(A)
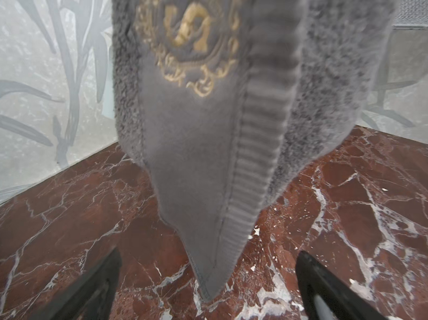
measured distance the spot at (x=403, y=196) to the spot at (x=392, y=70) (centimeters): 31.1
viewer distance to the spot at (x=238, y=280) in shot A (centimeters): 23.1
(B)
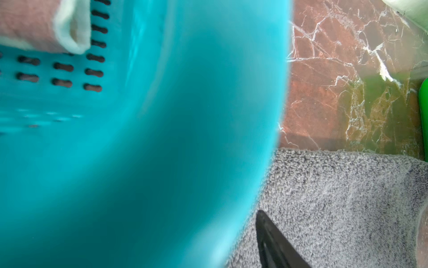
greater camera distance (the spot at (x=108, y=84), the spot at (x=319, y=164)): spot at (x=319, y=164)
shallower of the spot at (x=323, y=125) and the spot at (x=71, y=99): spot at (x=71, y=99)
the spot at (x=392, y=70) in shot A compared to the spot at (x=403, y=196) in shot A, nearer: spot at (x=403, y=196) in shot A
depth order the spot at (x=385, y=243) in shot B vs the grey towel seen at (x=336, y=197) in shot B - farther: spot at (x=385, y=243) in shot B
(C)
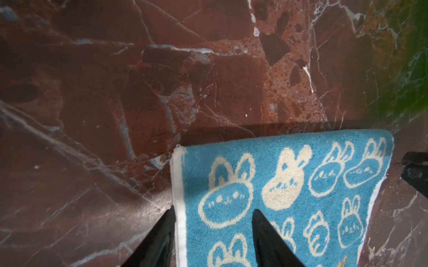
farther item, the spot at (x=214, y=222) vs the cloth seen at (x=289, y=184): cloth seen at (x=289, y=184)
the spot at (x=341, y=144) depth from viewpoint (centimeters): 15.5
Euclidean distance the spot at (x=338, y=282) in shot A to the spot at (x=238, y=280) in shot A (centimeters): 18.7
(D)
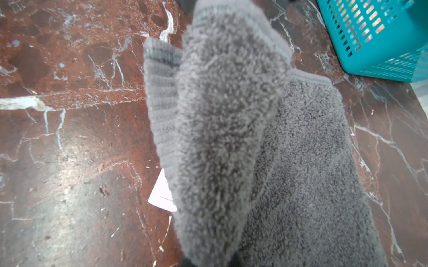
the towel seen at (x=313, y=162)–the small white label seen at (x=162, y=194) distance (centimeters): 13.6
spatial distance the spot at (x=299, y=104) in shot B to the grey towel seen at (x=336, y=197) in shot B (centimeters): 11.6
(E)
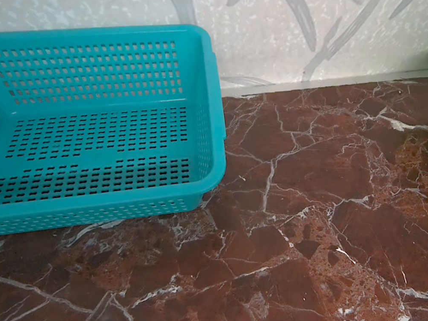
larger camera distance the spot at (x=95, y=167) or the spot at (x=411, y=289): spot at (x=95, y=167)
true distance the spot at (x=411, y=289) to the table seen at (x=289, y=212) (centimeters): 17.0
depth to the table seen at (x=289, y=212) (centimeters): 37.8
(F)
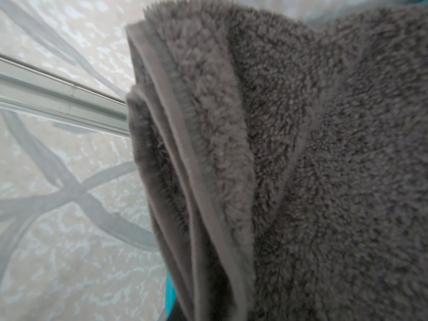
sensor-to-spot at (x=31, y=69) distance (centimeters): 16.5
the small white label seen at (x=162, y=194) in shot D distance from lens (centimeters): 12.8
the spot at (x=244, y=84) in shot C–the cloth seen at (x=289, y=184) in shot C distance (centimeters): 10.2
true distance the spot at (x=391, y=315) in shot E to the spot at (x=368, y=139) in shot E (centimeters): 24.7
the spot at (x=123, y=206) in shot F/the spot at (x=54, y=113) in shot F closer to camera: spot at (x=54, y=113) in shot F
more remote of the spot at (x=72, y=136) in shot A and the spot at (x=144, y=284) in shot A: spot at (x=72, y=136) in shot A
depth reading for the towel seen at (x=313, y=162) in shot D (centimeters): 13.6
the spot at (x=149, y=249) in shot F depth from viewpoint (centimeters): 26.0
